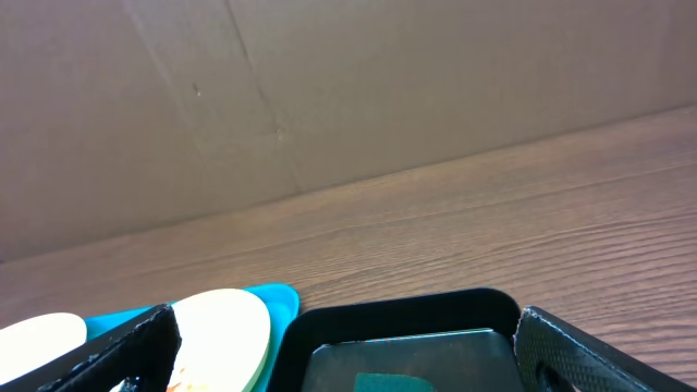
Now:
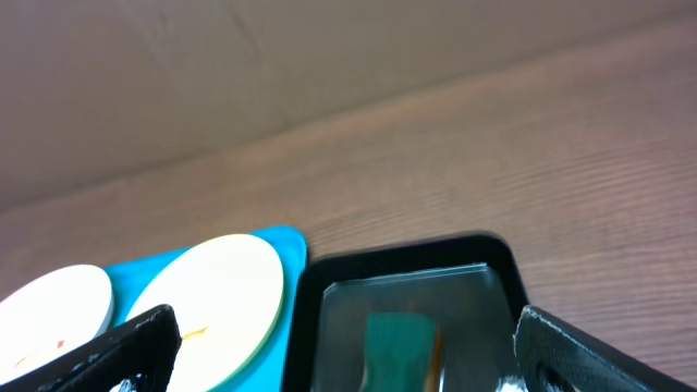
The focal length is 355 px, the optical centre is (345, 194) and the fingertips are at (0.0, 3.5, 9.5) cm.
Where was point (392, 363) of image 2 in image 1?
out of view
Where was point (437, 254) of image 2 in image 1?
[438, 313]
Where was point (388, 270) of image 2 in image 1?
[384, 332]
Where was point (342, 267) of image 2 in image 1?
[334, 322]
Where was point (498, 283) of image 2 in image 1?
[506, 349]
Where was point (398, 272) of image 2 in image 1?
[395, 335]
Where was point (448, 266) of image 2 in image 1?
[450, 330]
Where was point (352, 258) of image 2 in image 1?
[346, 311]
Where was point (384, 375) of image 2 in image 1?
out of view
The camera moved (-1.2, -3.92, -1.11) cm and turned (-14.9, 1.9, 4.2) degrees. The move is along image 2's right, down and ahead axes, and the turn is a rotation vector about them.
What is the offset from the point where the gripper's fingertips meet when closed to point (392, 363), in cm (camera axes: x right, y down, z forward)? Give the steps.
Same point in image 1: out of view, so can't triangulate
Depth by eye ≈ 25.9 cm
Right of the camera = (x − centre x) × depth / focal length = (392 − 345) × 25.9 / 355 = 3.4 cm
Down from the camera = (y − centre y) × depth / focal length = (363 − 194) × 25.9 / 355 = 12.3 cm
From the fingertips = (right, down, depth) − fingertips = (3.4, 12.3, 25.9) − (0.0, 3.5, 9.5) = (3.4, 8.8, 16.4) cm
Would closing now pinch that exact spot? no
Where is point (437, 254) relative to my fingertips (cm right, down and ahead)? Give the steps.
Same point in image 1: (438, 313)
Lens distortion: small
Without the rotation = (438, 313) rotated by (14.9, -1.9, -4.2) degrees = (426, 210)
Disparity in y = 210 − 254 = -44 px
Pixels from centre = 210 − 194 = 16 px
Depth = (focal length × move down − pixels from centre × move ahead) / disparity = (355 × (-3.92) − 16 × (-1.11)) / (-44) = (-1391.6 − (-17.76)) / (-44) = -1373.84 / (-44) = 31.2 cm
Right of the camera = (x − centre x) × depth / focal length = (437 − 345) × 31.2 / 355 = 8.1 cm
Down from the camera = (y − centre y) × depth / focal length = (254 − 194) × 31.2 / 355 = 5.3 cm
From the fingertips = (right, down, depth) − fingertips = (8.1, 5.3, 31.2) − (0.0, 3.5, 9.5) = (8.1, 1.8, 21.7) cm
Would closing now pinch that exact spot? no
